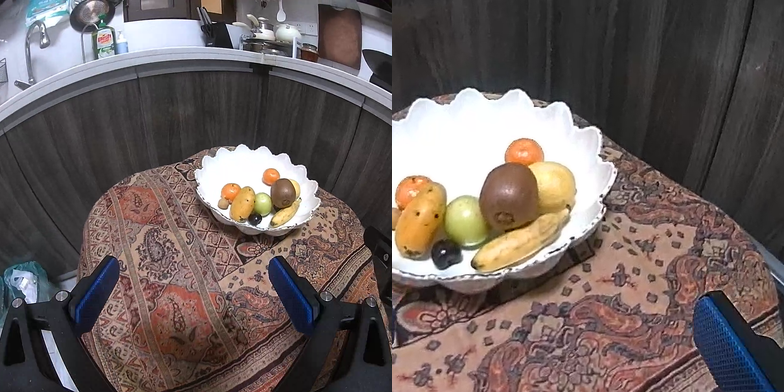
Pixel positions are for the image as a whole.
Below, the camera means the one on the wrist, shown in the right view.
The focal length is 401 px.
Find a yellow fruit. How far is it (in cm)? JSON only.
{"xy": [555, 184], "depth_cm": 38.5}
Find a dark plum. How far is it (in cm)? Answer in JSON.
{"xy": [447, 252], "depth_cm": 35.4}
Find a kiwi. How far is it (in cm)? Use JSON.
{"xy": [510, 194], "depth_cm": 33.9}
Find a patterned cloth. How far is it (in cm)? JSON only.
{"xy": [537, 384], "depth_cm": 28.5}
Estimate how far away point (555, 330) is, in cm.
32.3
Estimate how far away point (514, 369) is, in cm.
29.4
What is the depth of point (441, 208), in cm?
35.8
